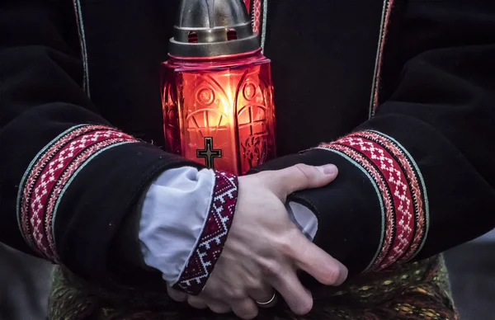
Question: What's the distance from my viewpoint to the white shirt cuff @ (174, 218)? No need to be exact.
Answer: Roughly 0.94 m from the viewpoint.

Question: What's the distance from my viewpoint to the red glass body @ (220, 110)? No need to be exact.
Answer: Roughly 1.00 m from the viewpoint.

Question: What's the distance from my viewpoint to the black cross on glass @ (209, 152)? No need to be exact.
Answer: Roughly 1.02 m from the viewpoint.

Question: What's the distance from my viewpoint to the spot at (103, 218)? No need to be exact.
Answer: Roughly 0.96 m from the viewpoint.

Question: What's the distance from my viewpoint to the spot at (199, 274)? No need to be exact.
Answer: Roughly 0.94 m from the viewpoint.

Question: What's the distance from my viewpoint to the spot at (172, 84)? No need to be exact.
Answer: Roughly 1.02 m from the viewpoint.

